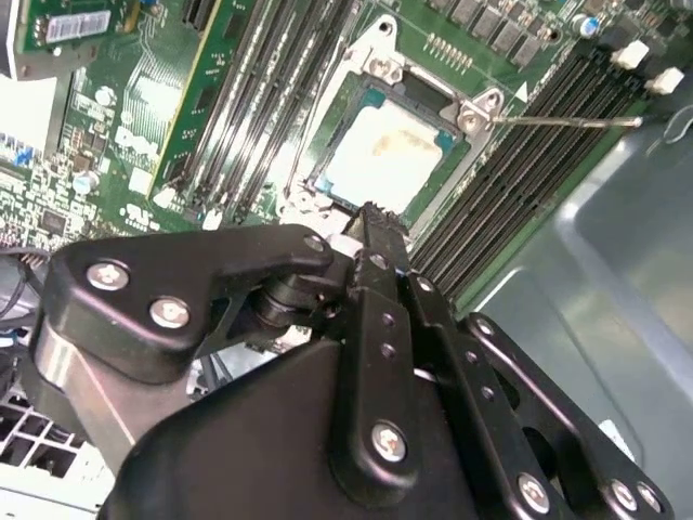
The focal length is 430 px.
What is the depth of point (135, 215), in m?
0.219
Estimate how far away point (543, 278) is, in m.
0.207
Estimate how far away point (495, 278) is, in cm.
23.6
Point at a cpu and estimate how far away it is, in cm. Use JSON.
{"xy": [380, 163], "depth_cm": 19.5}
